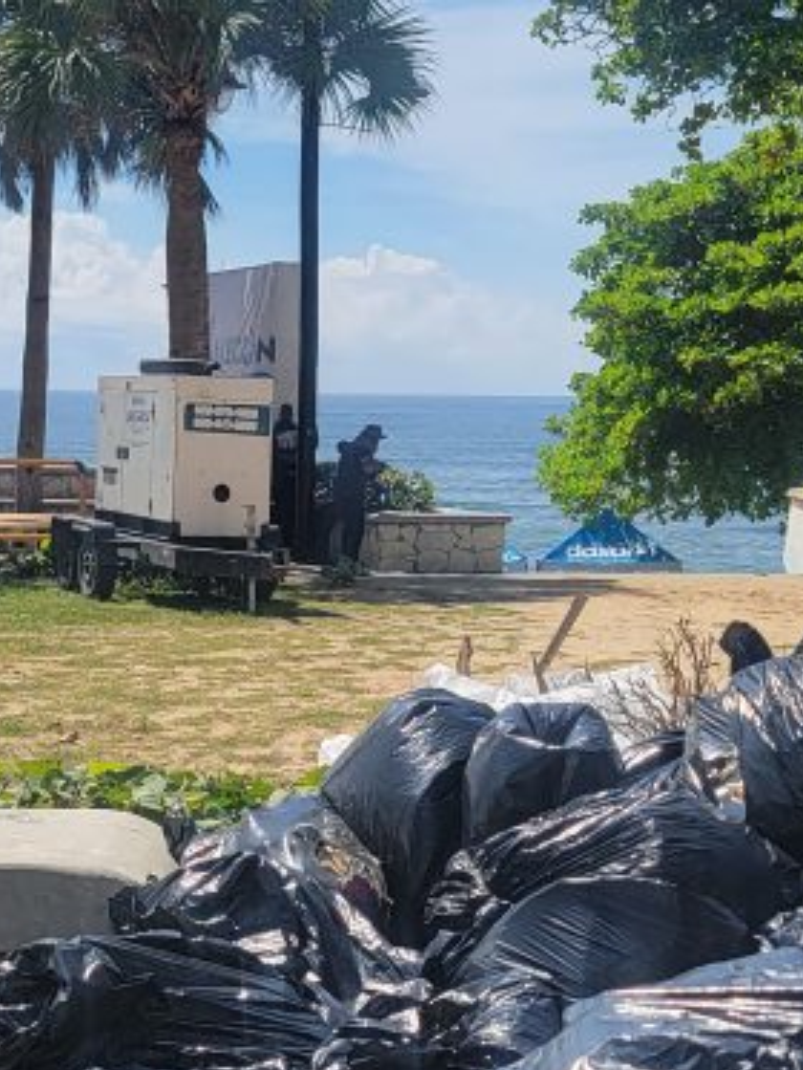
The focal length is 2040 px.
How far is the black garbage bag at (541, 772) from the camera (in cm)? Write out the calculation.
Edges: (461, 813), (618, 746)
Physical span ≈ 34.2 cm
Span in pixels = √((618 − 461)² + (813 − 746)²) = 171 px
Depth = focal length × physical span / span in pixels = 2040 × 34.2 / 171 = 408.0 cm
